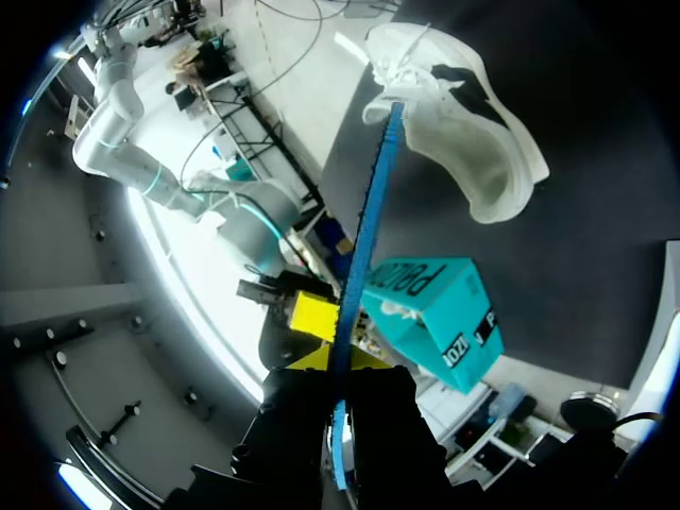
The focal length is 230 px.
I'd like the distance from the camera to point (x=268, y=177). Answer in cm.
It's 306.7cm away.
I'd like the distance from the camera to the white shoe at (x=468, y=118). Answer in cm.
It's 14.5cm away.
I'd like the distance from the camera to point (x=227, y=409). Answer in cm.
It's 242.1cm away.
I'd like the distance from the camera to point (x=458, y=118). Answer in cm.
It's 14.7cm away.
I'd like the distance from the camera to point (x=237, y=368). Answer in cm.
It's 264.9cm away.
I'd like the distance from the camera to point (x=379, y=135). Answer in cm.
It's 39.2cm away.
